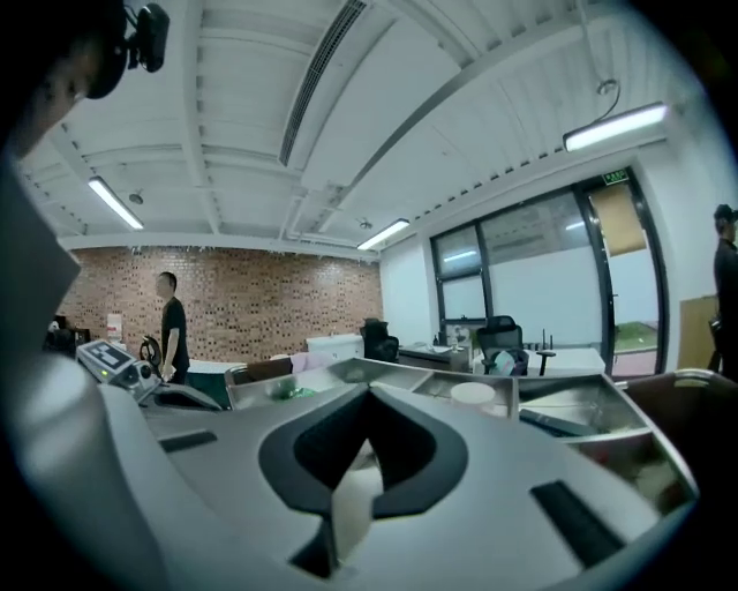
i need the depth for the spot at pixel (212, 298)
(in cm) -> 245.3 cm
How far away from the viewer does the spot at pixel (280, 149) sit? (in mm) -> 1166 mm
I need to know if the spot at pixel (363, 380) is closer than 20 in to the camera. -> Nope
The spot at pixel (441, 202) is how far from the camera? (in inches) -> 102.6 in
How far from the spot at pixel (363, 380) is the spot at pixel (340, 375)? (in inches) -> 3.5 in
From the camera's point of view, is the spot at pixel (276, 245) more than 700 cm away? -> Nope
